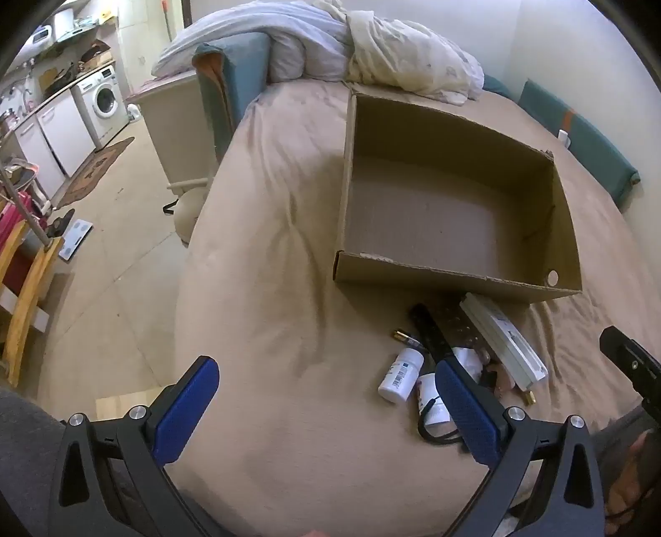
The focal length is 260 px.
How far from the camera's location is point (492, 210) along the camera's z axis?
31.4 centimetres

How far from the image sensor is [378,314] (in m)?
0.258

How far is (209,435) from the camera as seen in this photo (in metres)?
0.179

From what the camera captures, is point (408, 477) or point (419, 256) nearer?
point (408, 477)

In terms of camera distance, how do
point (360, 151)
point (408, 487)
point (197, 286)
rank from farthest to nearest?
point (360, 151)
point (197, 286)
point (408, 487)

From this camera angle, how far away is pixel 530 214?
0.947 feet

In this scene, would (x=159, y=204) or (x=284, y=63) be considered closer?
(x=284, y=63)

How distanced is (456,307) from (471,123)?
0.213m

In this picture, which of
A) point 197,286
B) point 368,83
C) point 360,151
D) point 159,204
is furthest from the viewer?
point 159,204

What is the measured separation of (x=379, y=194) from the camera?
312mm

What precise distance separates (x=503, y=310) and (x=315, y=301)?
0.759 ft

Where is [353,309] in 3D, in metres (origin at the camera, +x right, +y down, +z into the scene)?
(0.023, 0.042, 0.259)

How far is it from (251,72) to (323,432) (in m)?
0.767

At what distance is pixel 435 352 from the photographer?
0.724 feet

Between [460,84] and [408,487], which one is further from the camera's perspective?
[460,84]

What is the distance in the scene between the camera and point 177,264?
0.841 meters

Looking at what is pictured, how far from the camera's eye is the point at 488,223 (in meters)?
0.308

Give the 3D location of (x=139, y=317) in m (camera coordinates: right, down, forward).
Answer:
(-0.683, 0.164, 0.721)

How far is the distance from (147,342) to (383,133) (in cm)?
88.6

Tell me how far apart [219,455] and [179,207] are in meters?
0.909

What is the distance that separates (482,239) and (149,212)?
4.247ft

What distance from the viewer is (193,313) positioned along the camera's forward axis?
247 mm

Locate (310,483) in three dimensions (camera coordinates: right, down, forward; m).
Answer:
(-0.017, 0.181, 0.161)
